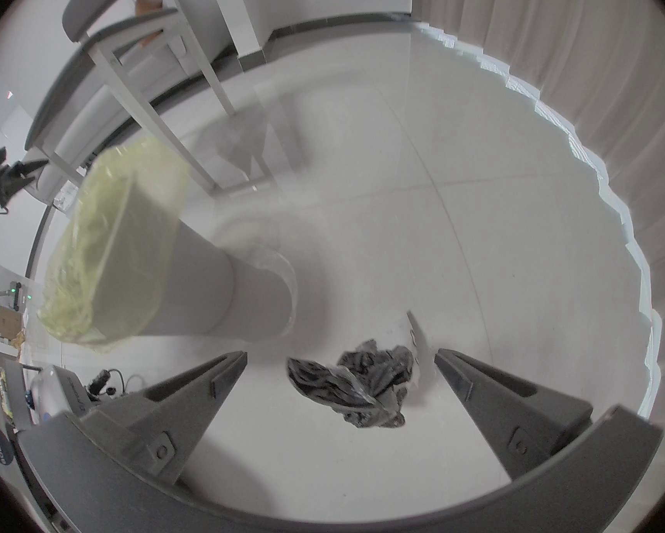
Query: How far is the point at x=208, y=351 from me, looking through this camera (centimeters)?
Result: 31.9cm
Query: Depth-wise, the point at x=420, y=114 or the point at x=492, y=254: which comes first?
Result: the point at x=492, y=254
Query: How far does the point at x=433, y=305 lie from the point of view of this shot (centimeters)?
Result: 28.5cm
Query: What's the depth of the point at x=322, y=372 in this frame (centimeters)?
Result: 15.0cm
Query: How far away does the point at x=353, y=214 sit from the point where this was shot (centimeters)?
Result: 35.3cm
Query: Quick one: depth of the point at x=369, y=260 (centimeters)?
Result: 32.3cm
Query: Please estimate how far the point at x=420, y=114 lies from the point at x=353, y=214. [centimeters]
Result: 37.4cm
